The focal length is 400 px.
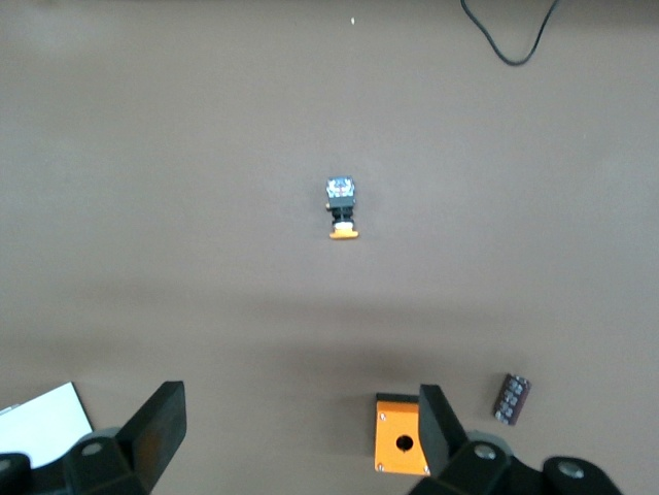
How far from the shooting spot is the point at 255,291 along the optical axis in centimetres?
56.9

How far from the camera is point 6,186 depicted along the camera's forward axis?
1.937 ft

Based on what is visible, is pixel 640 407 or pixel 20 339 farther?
pixel 20 339

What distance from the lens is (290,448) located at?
1.881ft

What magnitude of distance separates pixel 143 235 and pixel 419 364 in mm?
437

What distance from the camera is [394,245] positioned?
55.3cm

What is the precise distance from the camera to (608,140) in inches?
20.79

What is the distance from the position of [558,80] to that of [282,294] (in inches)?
18.69

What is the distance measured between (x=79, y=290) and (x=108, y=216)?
120mm

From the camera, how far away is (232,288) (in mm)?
571

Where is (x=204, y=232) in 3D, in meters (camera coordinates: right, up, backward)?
(-0.183, 0.024, -0.571)

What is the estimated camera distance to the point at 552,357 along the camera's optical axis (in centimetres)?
54.3

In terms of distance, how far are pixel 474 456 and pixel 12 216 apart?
0.72 m

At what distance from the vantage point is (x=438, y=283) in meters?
0.55

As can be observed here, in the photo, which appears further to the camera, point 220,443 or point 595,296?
point 220,443

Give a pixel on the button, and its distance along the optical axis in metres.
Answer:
(340, 206), 0.522 metres

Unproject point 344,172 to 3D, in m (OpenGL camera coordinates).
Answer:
(0.017, 0.106, -0.555)
